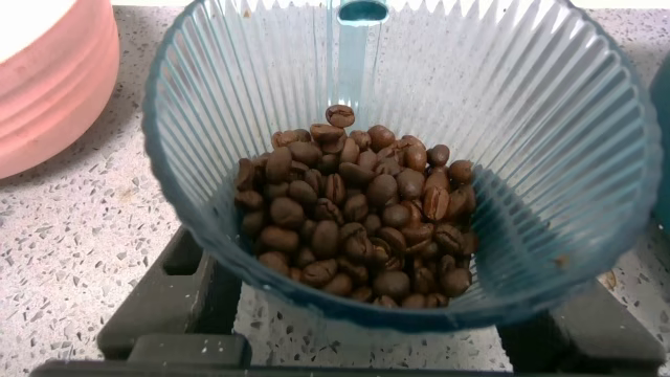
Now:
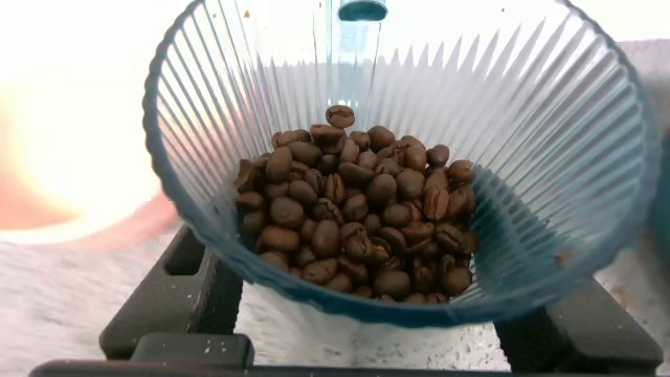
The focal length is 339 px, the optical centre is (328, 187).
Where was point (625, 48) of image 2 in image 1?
[596, 15]
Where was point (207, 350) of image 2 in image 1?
on the gripper
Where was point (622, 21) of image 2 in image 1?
out of view
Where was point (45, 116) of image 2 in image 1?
out of view
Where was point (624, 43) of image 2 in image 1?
[595, 10]
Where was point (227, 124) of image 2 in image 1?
moved
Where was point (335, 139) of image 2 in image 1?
moved
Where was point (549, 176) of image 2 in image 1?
moved
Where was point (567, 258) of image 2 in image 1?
on the gripper
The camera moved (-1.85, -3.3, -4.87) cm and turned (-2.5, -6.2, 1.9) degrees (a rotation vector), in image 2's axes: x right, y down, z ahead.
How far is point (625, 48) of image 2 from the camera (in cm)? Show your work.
Match in image 1: (596, 15)
Lens distortion: small
With the camera's turn undone = (596, 15) rotated by (2.5, 6.2, -1.9) degrees = (663, -33)
Shift in y = -33 − 48 = -81 px
Pixels from centre = -33 − 187 = -220 px
Depth = (focal length × move down − pixels from centre × move ahead) ÷ shift = (339 × (-3.3) − (-220) × (-4.87)) ÷ (-81) = (-1118.7 − 1071.4) ÷ (-81) = -2190.1 ÷ (-81) = 27.0 cm
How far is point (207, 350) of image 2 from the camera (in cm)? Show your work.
Match in image 1: it moves with the camera, so can't triangulate
Estimated depth ≈ 6.0 cm
